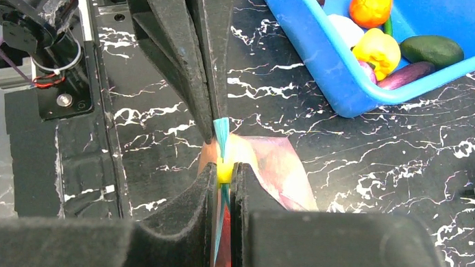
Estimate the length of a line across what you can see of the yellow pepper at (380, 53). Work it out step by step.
True span ≈ 7.0 cm
Edges: (363, 36), (394, 68)
Apparent span = √((394 − 363)² + (68 − 36)²) = 45 px
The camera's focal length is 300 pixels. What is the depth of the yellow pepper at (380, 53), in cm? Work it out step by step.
Distance = focal length × true span / apparent span = 300 × 7.0 / 45 = 46.7 cm
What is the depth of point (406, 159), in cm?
46.2
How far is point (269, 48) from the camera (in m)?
0.51
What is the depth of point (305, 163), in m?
0.43
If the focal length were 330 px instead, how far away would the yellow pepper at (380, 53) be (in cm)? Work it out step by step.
Distance = focal length × true span / apparent span = 330 × 7.0 / 45 = 51.3 cm
